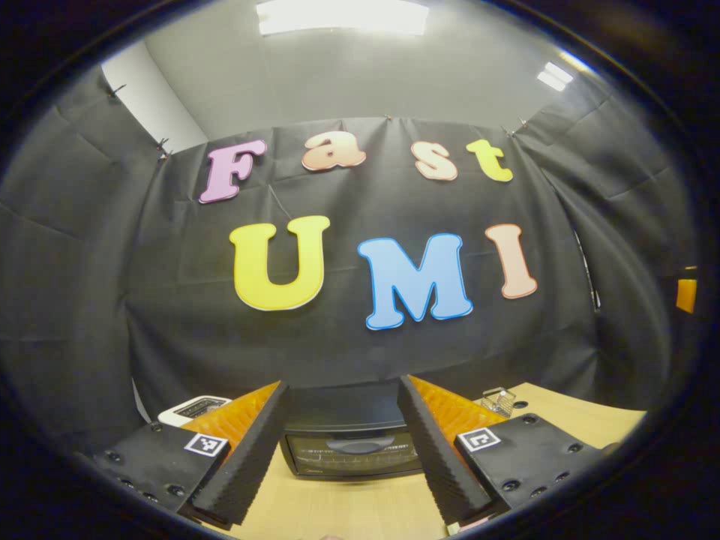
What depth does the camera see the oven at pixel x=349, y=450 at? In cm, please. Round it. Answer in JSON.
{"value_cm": 29}
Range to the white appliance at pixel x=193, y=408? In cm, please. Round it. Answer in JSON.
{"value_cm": 41}
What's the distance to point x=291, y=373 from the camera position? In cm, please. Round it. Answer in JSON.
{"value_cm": 66}
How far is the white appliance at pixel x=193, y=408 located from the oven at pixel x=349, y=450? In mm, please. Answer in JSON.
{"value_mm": 438}
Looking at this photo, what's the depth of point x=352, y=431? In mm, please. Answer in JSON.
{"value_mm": 323}
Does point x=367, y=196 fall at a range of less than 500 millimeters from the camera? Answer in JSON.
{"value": false}
